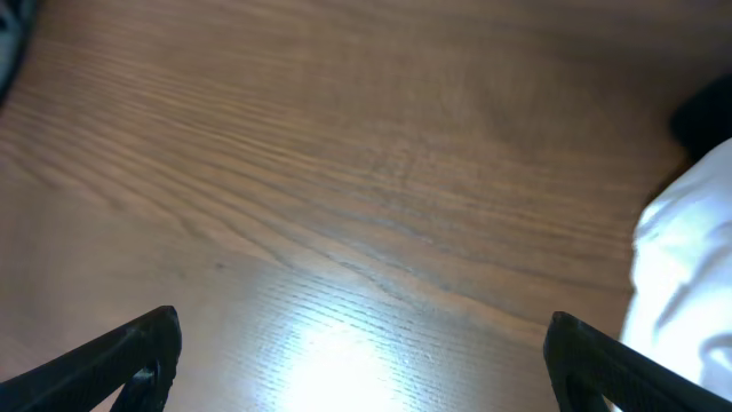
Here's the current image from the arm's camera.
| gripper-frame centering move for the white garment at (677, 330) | Right 0.169 metres; down 0.072 metres. |
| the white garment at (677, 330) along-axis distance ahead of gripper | 0.081 metres. |
